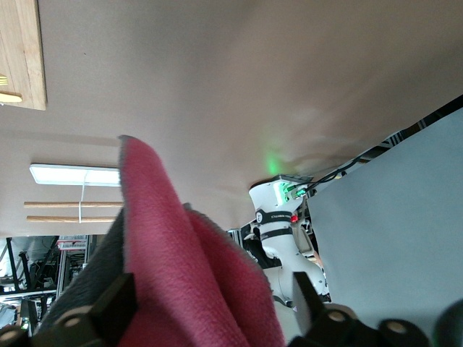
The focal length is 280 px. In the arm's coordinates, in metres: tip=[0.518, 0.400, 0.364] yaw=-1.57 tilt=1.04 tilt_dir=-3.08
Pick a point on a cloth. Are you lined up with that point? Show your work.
Cloth: pixel (187, 268)
Going straight down, the gripper lands at: (214, 276)
Error right in the picture ≈ -0.013 m
Error up in the picture ≈ 0.018 m
Picture right, in the arm's axes = (cos(yaw), sin(yaw)) = (cos(-1.57), sin(-1.57)) = (0.001, -1.000)
Picture up, in the arm's axes = (-sin(yaw), cos(yaw)) = (1.000, 0.001)
Move = error right × picture right + error up × picture up = -0.013 × (0.001, -1.000) + 0.018 × (1.000, 0.001) = (0.018, 0.013) m
Goal = tip + move = (0.518, 0.400) + (0.018, 0.013) = (0.536, 0.413) m
Length of the move = √(0.018² + 0.013²) = 0.022 m
Lined up (within 0.02 m)? 0.022 ≥ 0.02, so no
